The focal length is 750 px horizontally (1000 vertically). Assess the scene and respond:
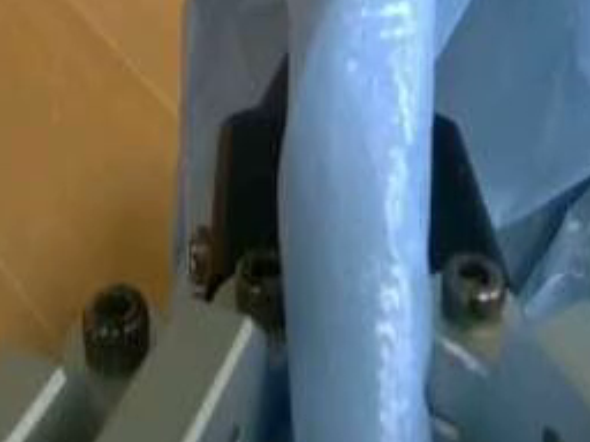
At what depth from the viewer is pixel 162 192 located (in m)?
0.502

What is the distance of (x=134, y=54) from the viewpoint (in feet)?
1.781

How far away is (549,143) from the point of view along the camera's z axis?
150 millimetres

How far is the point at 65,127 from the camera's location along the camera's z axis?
514mm

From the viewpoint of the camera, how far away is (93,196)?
49.7cm

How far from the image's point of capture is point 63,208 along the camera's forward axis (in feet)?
1.616

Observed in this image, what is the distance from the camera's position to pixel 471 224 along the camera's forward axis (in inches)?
4.31

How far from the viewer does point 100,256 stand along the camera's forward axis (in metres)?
0.482

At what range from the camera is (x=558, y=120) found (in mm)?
147
